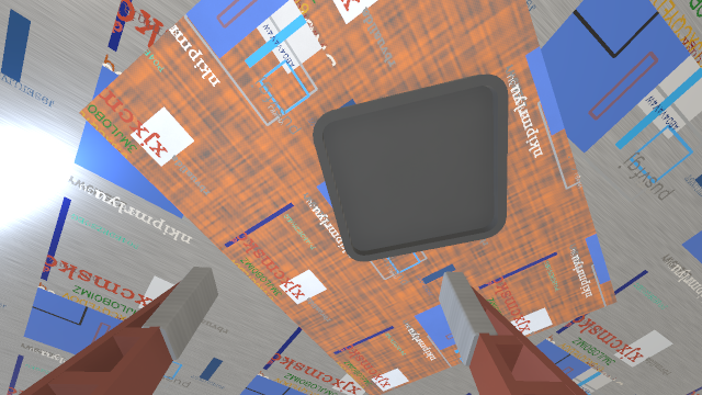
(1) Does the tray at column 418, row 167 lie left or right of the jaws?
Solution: right
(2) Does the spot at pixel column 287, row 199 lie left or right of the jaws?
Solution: left
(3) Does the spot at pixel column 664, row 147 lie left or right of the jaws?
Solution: right
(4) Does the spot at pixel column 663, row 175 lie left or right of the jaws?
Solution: right
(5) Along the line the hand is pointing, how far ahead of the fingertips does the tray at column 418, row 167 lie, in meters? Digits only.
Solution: 0.136
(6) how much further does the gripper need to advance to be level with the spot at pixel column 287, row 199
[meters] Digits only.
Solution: 0.137
